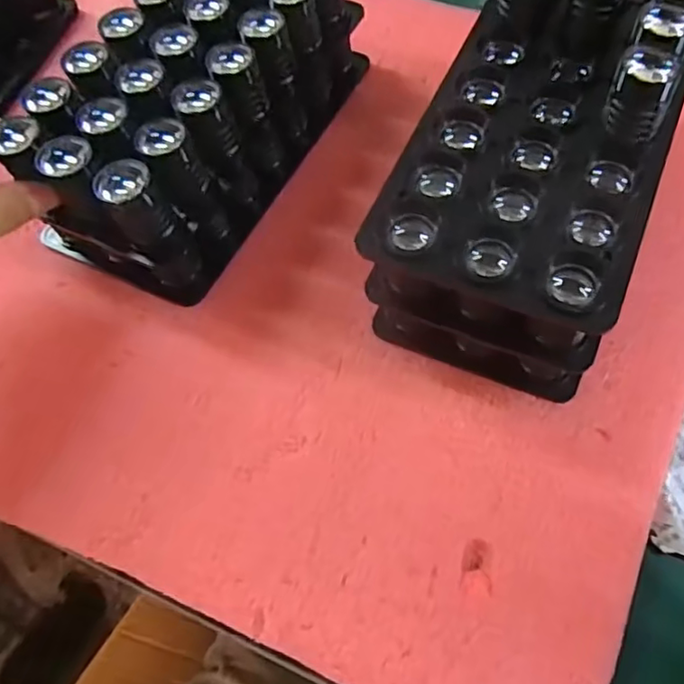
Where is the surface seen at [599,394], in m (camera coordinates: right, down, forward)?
(0.117, 0.024, 0.257)

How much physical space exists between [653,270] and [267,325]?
19.3cm

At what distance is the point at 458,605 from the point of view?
23.1 cm

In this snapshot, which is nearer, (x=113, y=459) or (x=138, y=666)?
(x=113, y=459)

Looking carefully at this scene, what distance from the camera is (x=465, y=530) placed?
0.796 feet

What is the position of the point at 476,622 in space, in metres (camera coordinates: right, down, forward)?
(0.053, 0.109, 0.228)

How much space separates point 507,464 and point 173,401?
0.155 m

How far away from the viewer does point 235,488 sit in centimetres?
26.6

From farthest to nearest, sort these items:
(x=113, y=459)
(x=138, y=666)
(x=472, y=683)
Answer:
1. (x=138, y=666)
2. (x=113, y=459)
3. (x=472, y=683)

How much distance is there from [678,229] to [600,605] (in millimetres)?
186

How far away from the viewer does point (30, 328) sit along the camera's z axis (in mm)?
314

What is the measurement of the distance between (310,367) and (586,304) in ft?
0.434

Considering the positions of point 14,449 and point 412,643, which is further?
point 14,449

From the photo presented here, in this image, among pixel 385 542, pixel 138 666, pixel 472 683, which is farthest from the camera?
pixel 138 666

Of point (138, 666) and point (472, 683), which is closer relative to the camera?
point (472, 683)

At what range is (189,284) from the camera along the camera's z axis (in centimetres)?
31.0

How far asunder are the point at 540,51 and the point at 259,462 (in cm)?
22.4

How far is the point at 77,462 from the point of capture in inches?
11.17

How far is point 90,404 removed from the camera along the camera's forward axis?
11.60 inches

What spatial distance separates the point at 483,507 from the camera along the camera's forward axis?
245mm

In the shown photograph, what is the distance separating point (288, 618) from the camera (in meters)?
0.239

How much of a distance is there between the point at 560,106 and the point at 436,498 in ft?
0.578

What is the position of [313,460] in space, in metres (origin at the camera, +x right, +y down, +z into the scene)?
(-0.011, 0.052, 0.266)
